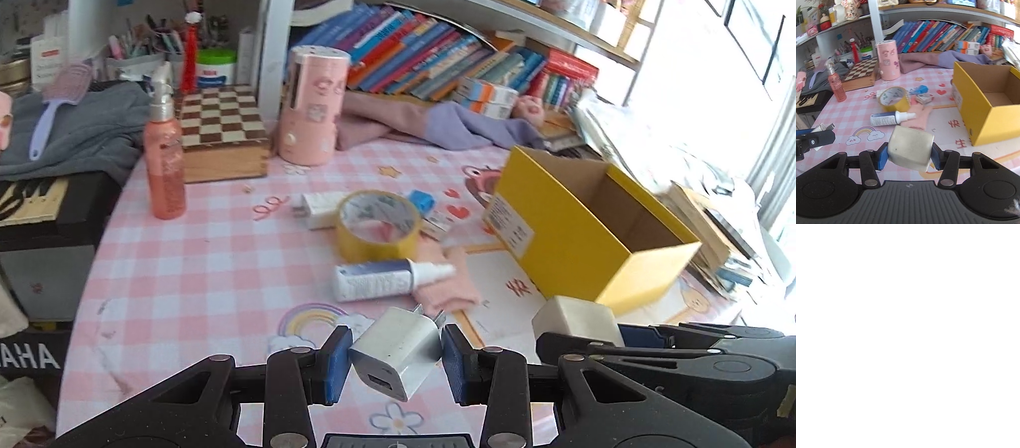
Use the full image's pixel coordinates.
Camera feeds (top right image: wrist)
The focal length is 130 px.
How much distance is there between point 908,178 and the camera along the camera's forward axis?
23.0 cm

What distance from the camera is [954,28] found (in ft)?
1.94

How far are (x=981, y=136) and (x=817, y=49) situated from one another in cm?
109.0

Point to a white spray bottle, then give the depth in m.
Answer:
(890, 118), 0.315 m

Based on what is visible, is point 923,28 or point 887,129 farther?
point 923,28

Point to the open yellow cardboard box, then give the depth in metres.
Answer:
(998, 118), 0.204 metres

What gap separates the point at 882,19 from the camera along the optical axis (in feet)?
2.32

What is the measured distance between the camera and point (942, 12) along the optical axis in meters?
0.64

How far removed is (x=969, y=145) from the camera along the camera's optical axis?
0.886ft

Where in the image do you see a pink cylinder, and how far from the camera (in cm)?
(889, 60), 47.9 cm

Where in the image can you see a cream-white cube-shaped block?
(910, 147)

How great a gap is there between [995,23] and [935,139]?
1.00 m

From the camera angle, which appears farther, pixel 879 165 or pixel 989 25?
pixel 989 25

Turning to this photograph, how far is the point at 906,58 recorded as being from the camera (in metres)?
0.60

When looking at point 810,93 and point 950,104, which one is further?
point 810,93

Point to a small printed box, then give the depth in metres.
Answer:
[924,98], 0.378 metres

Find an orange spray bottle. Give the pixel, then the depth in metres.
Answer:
(836,84), 0.411 metres

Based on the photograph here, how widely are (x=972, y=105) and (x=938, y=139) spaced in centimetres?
11.2

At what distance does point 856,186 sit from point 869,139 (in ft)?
0.90

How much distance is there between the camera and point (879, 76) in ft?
1.85

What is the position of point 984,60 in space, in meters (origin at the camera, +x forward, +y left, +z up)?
(0.598, -0.434, 0.295)

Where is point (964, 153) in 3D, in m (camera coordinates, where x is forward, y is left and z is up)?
(0.255, -0.126, -0.091)

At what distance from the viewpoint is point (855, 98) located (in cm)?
46.6
